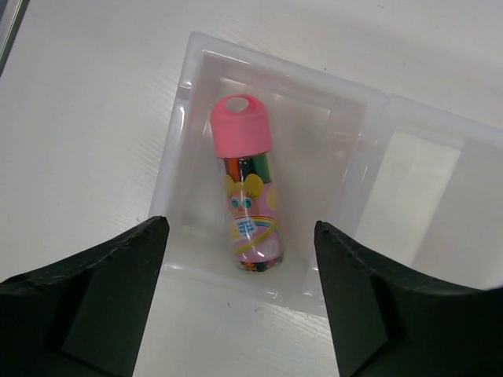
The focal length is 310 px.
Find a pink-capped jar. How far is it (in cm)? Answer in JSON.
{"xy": [240, 117], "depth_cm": 21.7}
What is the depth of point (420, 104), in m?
0.257
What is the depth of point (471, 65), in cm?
25.1
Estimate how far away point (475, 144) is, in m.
0.256
